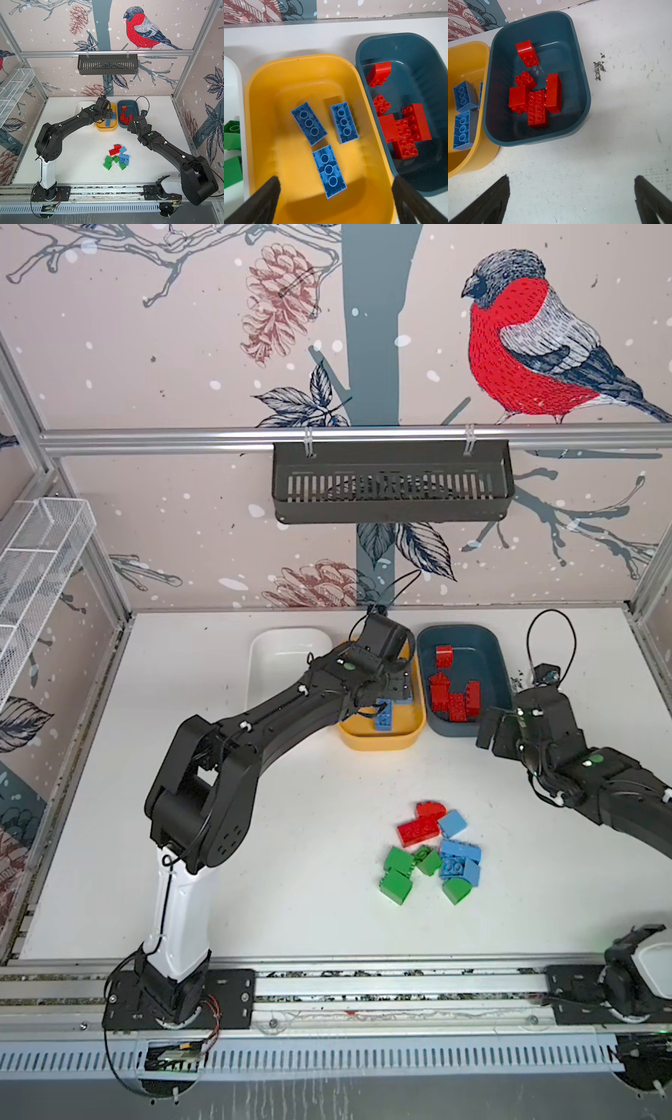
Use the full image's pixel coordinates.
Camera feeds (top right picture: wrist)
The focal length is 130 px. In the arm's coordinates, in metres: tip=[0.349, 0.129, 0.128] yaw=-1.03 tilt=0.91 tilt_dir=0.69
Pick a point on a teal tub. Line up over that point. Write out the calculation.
Teal tub: pixel (560, 35)
Going straight down, the gripper lands at: (585, 175)
Gap right in the picture ≈ -0.039 m
Gap up in the picture ≈ 0.271 m
Picture right, in the arm's axes = (cos(yaw), sin(yaw)) = (cos(-1.03), sin(-1.03)) = (0.515, -0.857)
Picture up, in the arm's axes = (-sin(yaw), cos(yaw)) = (0.857, 0.515)
Move = gap right · picture right + gap up · picture up = -0.039 · (0.515, -0.857) + 0.271 · (0.857, 0.515) = (0.212, 0.173) m
Target = tip + move = (0.349, 0.129) + (0.212, 0.173) = (0.561, 0.302) m
Distance to move = √(0.212² + 0.173²) = 0.274 m
Lined up before the move (within 0.02 m)? 0.274 ≥ 0.02, so no
